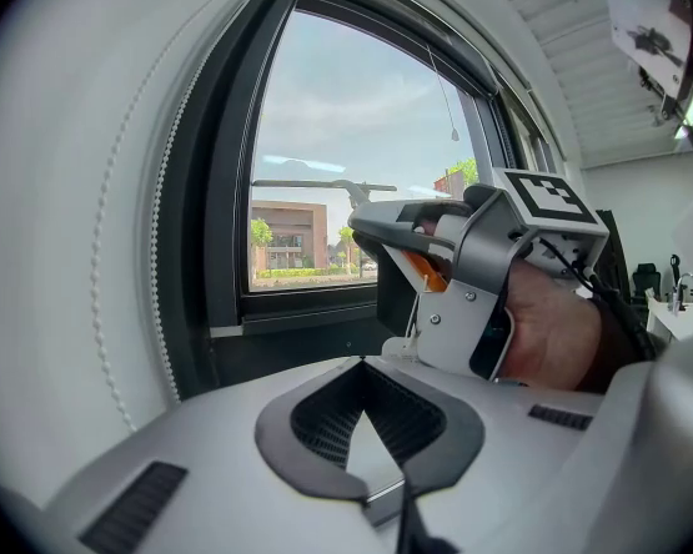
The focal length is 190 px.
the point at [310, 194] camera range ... 11 inches
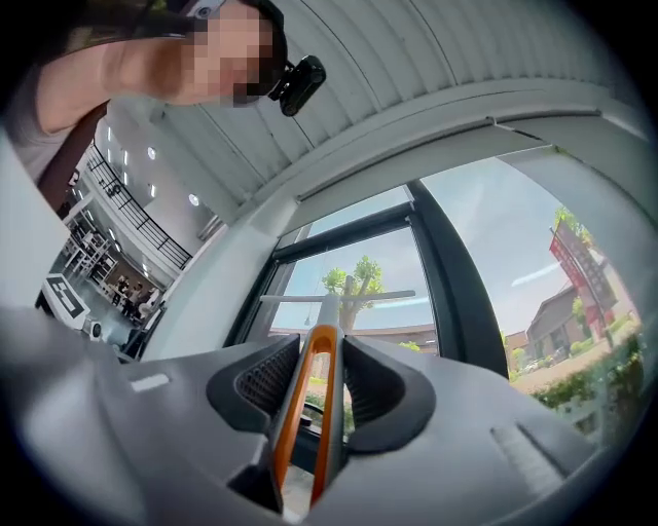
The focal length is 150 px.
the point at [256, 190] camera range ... 69 inches
